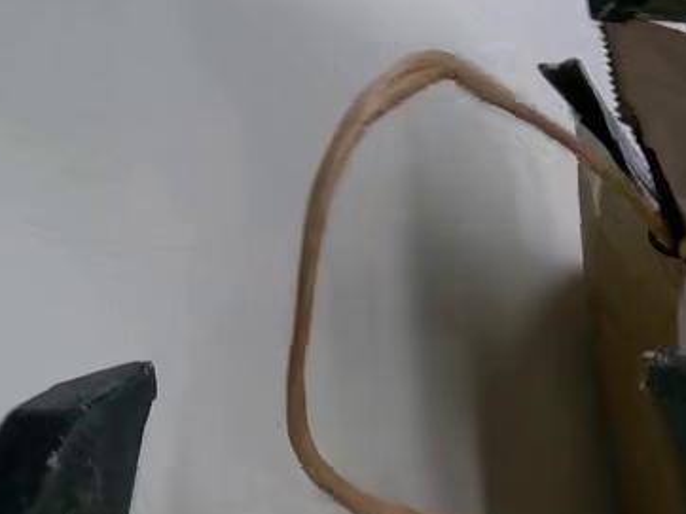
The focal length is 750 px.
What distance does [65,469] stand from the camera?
2.78 inches

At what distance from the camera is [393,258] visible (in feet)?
0.72

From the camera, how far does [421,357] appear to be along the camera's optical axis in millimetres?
205

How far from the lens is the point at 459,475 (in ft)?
0.62

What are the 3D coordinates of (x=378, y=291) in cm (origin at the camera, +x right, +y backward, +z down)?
(1.0, -21.0, 1.0)

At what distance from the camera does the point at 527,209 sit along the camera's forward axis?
0.26 m

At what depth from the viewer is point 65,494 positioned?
0.230 ft

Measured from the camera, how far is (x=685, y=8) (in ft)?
0.42

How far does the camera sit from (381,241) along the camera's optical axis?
22.1 centimetres

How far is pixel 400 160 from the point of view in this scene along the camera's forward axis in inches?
9.53
